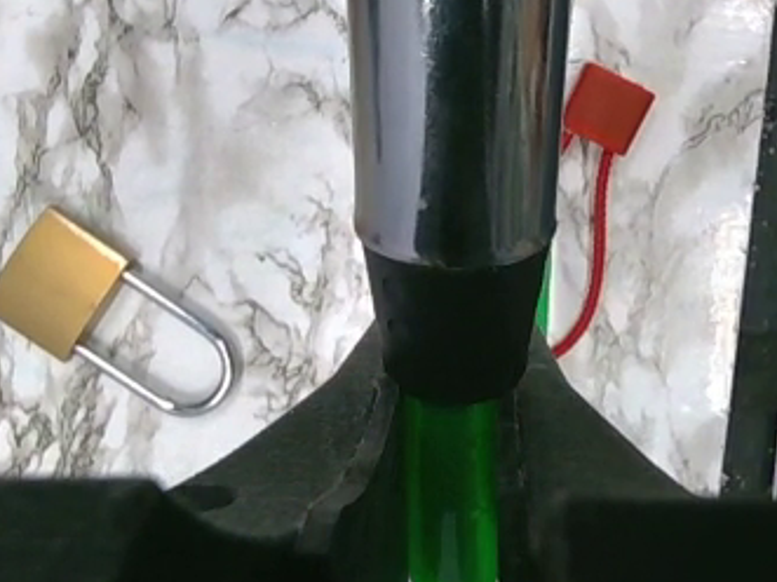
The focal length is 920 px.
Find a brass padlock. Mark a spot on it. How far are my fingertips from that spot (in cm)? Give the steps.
Where the fingertips would meet: pixel (462, 331), depth: about 14.9 cm
Brass padlock: pixel (59, 280), depth: about 41.0 cm
Ahead = object depth - fingertip depth = 41.0 - 14.9 = 26.1 cm
Right of the fingertips: about -19.2 cm
Down from the fingertips: about 1.0 cm
Distance = sqrt(ahead^2 + right^2 + down^2) = sqrt(26.1^2 + (-19.2)^2 + 1.0^2) = 32.4 cm
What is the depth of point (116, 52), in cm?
41.9
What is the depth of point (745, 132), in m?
0.41
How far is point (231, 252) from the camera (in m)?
0.42
